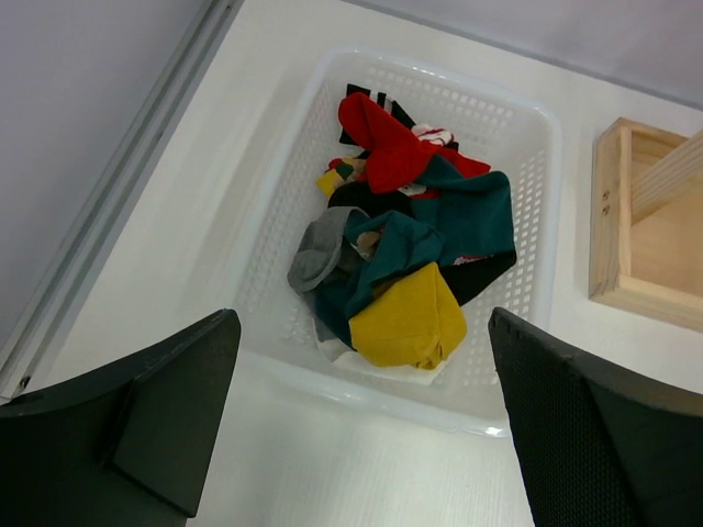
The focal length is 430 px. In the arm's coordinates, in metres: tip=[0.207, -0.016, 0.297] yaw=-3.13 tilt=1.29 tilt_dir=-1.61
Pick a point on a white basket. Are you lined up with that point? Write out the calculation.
White basket: pixel (501, 129)
Going straight down, the gripper lands at: (324, 388)
Gap right in the image: about 0.189 m
Gap up in the image: about 0.287 m
Image right, in the arm's axes = (cos(yaw), sin(yaw)) = (cos(-3.13), sin(-3.13)) = (-1.000, -0.012)
Image up, in the arm's axes = (-sin(yaw), cos(yaw)) = (0.012, -1.000)
Move = gap right * image right + gap up * image up = 0.189 * (-1.000, -0.012) + 0.287 * (0.012, -1.000) = (-0.186, -0.289) m
Target = tip + move = (0.207, -0.016) + (-0.186, -0.289) = (0.021, -0.305) m
Length of the move = sqrt((-0.186)^2 + (-0.289)^2) = 0.344 m
Lined up (within 0.02 m)? 0.344 >= 0.02, so no
